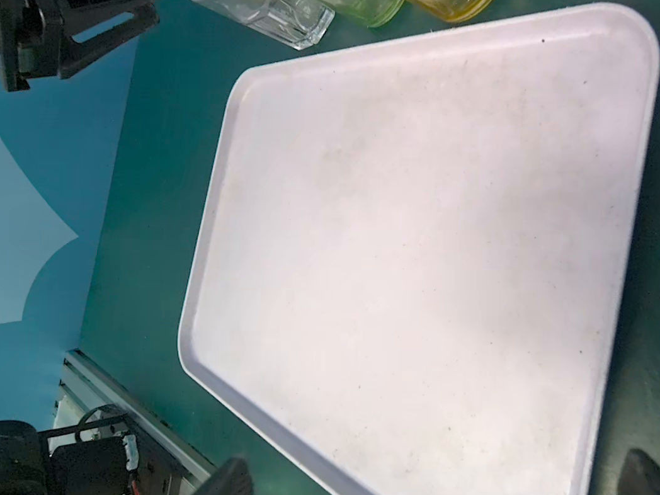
Taking depth into account, what's the distance between the spot at pixel x=628, y=183 and the spot at pixel x=279, y=135? In millimeters, please.
The spot at pixel x=628, y=183 and the spot at pixel x=279, y=135 are 288 millimetres apart.
Estimate the true distance between the spot at pixel x=439, y=464 and the spot at pixel x=431, y=109. In millimeters, please.
Going straight from the spot at pixel x=439, y=464 to the spot at pixel x=431, y=109 covers 195 millimetres.
The spot at pixel x=279, y=135 and the spot at pixel x=439, y=464: which one is nearer to the camera?
The spot at pixel x=279, y=135 and the spot at pixel x=439, y=464 differ in depth, and the closer of them is the spot at pixel x=439, y=464.
How far back from the lens is the spot at pixel x=431, y=109? In millimeters, please.
From the viewpoint of this photo, the spot at pixel x=431, y=109 is 260 millimetres away.
Which is at a greater distance from the camera, the spot at pixel x=320, y=260 or the spot at pixel x=628, y=183?
In this photo, of the spot at pixel x=320, y=260 and the spot at pixel x=628, y=183, the more distant one is the spot at pixel x=320, y=260.
